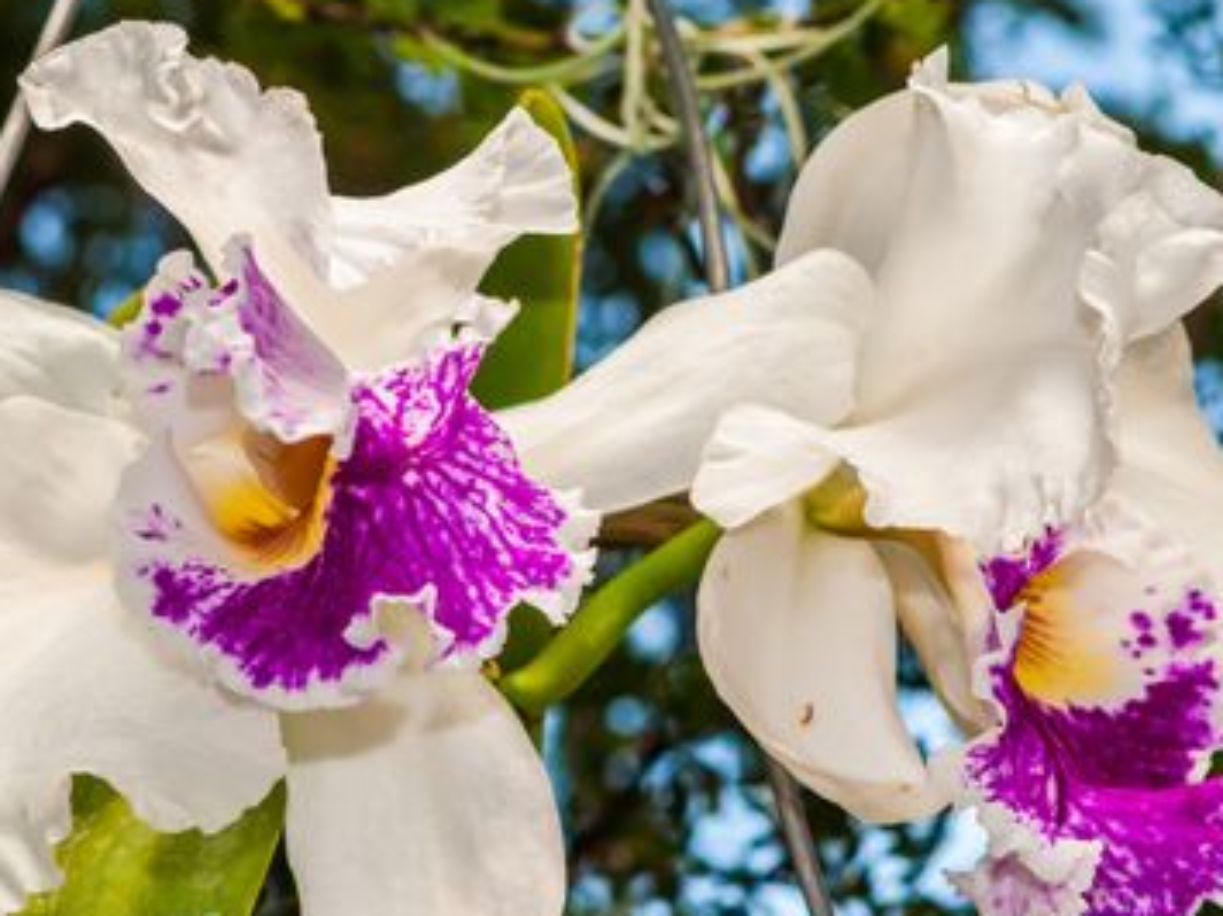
Would you mind estimating how wide the purple orchid lip located at (x=325, y=501) is? I need it in centimeters. Answer in JSON.
Answer: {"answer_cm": 6.1}
What's the camera depth reading for the green leaf located at (x=539, y=294)? I need it in centimeters. Answer in JSON.
Answer: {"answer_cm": 57.9}
depth from camera for the white orchid flower located at (x=184, y=573)
I need it in centimeters. Answer in JSON.
Answer: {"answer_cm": 49.3}
Find the depth of the purple orchid lip located at (x=325, y=501). I need it in centimeters. Answer in JSON.
Answer: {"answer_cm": 49.3}
Tell me how far it is between the green leaf located at (x=539, y=294) and the white orchid flower located at (x=184, y=573). I need it in centimeters. Answer in JSON.
Answer: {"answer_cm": 10.5}
